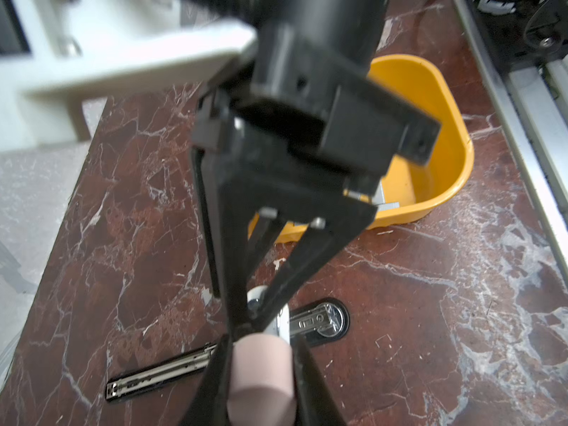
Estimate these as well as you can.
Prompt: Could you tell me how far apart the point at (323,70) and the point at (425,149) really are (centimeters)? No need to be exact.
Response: 4

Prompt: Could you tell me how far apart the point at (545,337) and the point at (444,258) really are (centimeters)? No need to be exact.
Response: 8

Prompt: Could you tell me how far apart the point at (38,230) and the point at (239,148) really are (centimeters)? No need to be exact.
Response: 61

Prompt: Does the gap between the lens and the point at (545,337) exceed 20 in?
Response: No.

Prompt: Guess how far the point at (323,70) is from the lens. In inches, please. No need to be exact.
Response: 2

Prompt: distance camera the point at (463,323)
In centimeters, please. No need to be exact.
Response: 22

